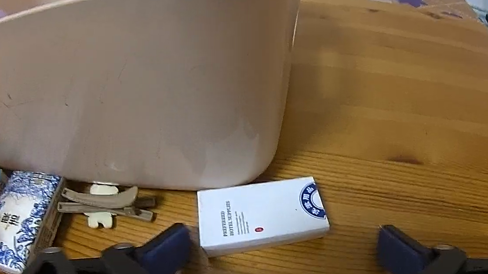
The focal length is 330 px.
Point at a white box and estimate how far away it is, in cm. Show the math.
Position in the image: (252, 217)
Endpoints: (199, 224), (323, 208)
Apparent size = √((323 - 199)² + (224 - 208)²) = 125 px
True size ≈ 6.0 cm
Depth = focal length · true size / apparent size = 330 · 6.0 / 125 = 15.8 cm
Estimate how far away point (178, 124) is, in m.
0.123
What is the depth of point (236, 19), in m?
0.095
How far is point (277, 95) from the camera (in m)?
0.141
